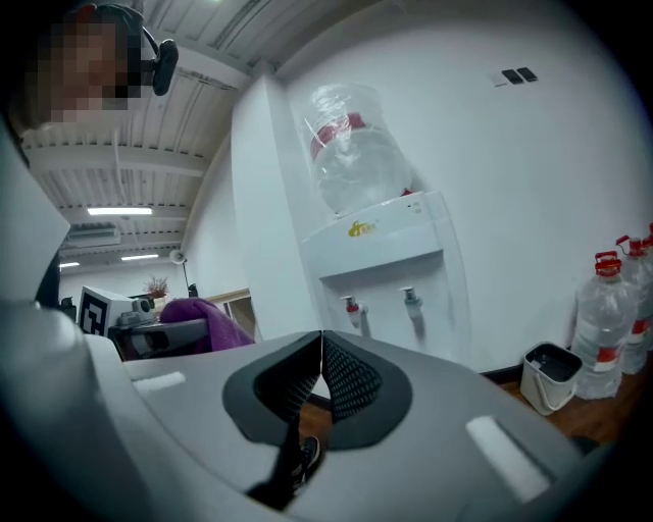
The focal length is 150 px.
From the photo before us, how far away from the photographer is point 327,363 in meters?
0.093

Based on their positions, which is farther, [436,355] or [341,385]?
[436,355]

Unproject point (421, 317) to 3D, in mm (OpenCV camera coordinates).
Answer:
(182, 116, 250)

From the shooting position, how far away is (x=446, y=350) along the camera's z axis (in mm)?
219

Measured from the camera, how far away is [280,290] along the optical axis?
73.1 centimetres

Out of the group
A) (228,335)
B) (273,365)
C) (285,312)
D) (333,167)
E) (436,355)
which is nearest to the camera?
(273,365)

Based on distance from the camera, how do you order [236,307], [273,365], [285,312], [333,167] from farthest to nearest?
[236,307]
[285,312]
[333,167]
[273,365]

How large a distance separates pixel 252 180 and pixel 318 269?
818mm

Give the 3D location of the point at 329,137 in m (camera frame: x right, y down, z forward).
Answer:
(0.011, -0.291, 0.324)

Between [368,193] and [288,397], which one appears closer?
[288,397]

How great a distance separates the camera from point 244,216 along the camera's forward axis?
90.1 cm

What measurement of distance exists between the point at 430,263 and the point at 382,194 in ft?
0.595

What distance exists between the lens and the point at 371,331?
303 mm

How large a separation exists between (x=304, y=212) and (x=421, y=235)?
0.599 m

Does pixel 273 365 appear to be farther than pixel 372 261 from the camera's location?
No

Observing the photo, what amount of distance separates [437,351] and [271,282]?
0.726 meters

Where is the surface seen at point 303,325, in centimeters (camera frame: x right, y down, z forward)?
(-9.5, 31.7, 65.8)

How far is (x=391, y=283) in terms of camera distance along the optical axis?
0.916 ft

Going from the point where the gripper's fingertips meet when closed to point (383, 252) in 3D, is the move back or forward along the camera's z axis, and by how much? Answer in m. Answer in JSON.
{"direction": "forward", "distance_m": 0.144}

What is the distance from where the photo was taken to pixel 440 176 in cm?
48.9

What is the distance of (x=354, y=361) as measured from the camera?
0.227 ft

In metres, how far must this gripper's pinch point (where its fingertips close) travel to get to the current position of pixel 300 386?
0.041

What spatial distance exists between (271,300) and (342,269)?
0.617m

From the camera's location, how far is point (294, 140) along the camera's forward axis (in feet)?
2.778

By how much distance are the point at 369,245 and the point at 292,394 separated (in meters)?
0.237

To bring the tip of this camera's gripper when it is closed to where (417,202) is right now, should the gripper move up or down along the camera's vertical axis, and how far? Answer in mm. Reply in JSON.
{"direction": "up", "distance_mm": 138}

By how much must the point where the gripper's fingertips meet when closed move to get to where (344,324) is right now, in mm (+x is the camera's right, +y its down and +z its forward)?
(52, 104, 226)
